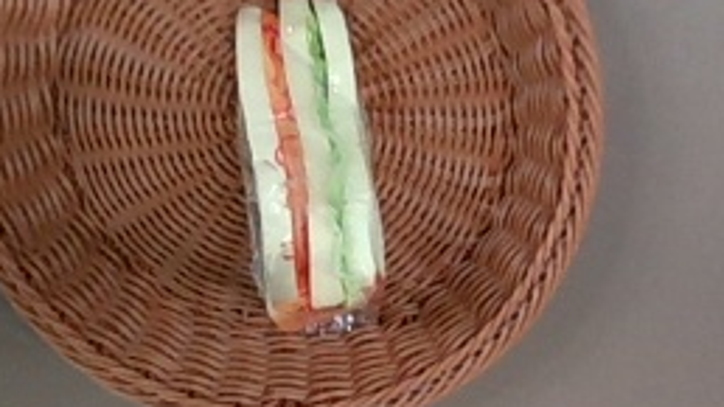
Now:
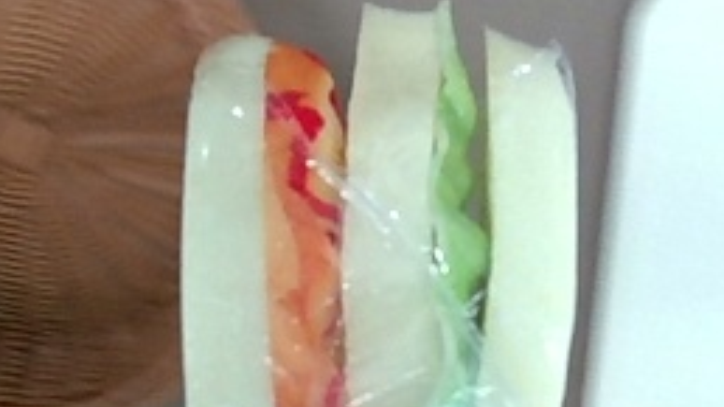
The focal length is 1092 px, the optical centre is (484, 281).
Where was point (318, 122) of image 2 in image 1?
moved
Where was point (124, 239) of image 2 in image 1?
hidden
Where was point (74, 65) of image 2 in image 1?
[365, 54]
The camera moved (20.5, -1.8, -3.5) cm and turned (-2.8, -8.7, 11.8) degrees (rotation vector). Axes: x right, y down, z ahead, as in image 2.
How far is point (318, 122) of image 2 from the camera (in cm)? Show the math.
Same point in image 1: it moved, so can't triangulate
Estimated depth ≈ 14.1 cm
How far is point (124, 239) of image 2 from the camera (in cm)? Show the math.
Same point in image 1: hidden, so can't triangulate
Estimated depth ≈ 57.7 cm
